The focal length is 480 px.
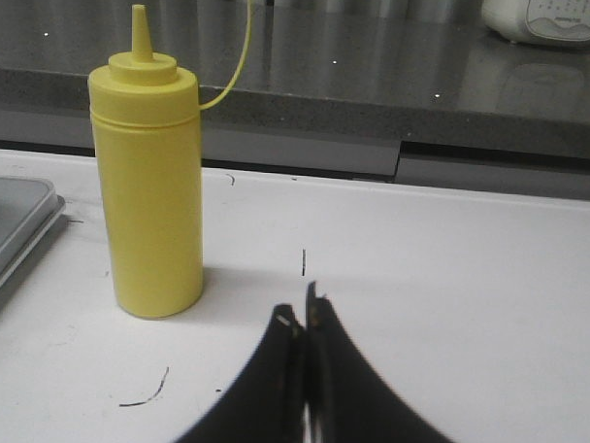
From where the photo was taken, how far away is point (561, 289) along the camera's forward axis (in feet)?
1.336

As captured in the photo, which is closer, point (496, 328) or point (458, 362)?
point (458, 362)

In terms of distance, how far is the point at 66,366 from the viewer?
297 mm

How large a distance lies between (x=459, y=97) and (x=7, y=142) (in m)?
0.514

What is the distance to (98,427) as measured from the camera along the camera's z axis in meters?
0.266

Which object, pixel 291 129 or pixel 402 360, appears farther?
pixel 291 129

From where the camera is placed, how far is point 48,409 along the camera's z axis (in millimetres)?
273

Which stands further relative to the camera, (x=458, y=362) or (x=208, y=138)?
(x=208, y=138)

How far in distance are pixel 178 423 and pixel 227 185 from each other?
0.287 metres

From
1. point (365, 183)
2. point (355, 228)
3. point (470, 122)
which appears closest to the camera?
point (355, 228)

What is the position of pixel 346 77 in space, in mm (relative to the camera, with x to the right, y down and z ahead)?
(63, -174, 574)

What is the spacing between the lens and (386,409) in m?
0.071

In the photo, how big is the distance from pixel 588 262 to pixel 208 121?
40.0cm

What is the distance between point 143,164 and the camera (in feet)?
0.849

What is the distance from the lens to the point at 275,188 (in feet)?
1.694

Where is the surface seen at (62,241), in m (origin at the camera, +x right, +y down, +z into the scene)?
(-0.195, 0.017, 0.405)

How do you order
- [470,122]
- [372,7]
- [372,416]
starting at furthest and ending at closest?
[372,7], [470,122], [372,416]

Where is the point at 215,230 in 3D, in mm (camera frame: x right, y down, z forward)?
(-73, 8, 438)

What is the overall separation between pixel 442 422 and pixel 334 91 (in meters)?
0.350

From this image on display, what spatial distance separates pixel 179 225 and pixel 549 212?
0.418 m

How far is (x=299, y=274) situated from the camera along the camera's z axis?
39.5cm

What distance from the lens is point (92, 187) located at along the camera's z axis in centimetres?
48.7

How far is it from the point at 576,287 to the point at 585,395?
0.411ft
